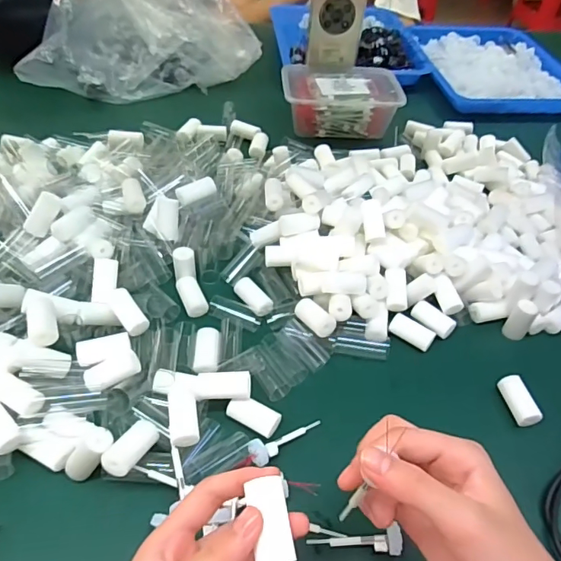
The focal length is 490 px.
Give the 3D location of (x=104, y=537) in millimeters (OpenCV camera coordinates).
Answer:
(-125, 183, 340)

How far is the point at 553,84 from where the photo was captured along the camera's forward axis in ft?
2.75

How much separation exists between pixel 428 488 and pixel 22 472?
294 millimetres

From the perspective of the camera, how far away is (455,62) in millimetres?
885

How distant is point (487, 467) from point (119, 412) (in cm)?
27.1

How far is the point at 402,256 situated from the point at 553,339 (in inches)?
6.76

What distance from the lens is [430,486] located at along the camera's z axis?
0.725ft

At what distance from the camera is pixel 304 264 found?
18.48 inches

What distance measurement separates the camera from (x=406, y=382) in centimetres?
43.1

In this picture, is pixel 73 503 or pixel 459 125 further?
pixel 459 125

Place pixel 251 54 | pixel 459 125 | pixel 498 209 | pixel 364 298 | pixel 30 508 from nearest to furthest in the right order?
pixel 30 508 → pixel 364 298 → pixel 498 209 → pixel 459 125 → pixel 251 54

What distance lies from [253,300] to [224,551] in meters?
0.28

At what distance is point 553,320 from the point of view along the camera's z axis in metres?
0.47

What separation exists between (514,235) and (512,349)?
0.16m

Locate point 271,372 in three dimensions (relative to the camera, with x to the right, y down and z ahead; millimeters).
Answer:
(-8, 80, 415)

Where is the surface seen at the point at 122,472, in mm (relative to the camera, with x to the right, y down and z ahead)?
(-106, 129, 324)

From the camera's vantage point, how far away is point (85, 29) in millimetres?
800

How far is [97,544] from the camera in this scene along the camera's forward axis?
33.5 cm

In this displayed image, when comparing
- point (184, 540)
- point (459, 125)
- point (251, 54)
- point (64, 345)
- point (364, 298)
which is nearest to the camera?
point (184, 540)

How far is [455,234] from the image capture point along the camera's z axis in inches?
19.97

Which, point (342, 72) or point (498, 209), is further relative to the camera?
point (342, 72)

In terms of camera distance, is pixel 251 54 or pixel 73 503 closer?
pixel 73 503

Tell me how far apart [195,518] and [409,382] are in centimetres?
24.2
